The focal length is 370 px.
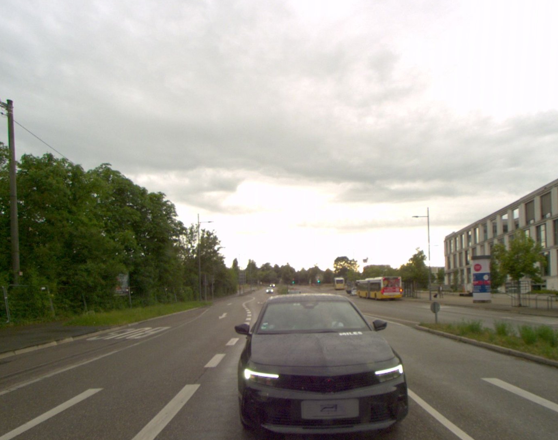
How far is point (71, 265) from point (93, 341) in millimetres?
12967

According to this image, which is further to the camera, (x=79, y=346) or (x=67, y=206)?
(x=67, y=206)

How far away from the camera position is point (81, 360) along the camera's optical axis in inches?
373

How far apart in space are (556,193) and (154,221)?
163 feet

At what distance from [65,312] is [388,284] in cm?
3558

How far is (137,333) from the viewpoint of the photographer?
1545 centimetres

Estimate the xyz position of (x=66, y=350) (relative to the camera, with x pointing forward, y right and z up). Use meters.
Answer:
(11.67, -7.04, -4.33)

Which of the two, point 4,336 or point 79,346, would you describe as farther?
point 4,336

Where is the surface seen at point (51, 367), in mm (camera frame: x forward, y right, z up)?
(8679, -5663, -3671)

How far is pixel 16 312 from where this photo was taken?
18.3 metres

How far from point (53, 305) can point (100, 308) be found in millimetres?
4257

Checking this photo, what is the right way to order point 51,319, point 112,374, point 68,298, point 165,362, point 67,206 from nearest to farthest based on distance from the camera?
point 112,374 < point 165,362 < point 51,319 < point 68,298 < point 67,206

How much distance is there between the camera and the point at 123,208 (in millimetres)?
34083

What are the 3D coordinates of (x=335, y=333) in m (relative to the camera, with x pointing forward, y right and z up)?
(5.04, 0.81, -1.63)

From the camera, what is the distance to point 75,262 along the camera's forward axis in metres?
26.9

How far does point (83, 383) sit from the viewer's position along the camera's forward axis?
22.5 ft

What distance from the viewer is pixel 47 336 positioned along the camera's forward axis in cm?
1367

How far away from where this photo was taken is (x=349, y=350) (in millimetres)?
4000

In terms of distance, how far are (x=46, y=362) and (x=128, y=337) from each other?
16.2 ft

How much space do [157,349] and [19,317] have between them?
11.3 m

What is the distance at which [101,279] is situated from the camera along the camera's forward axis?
24.5 metres

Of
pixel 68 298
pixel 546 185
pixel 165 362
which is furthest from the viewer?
pixel 546 185

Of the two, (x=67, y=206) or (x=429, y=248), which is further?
(x=429, y=248)
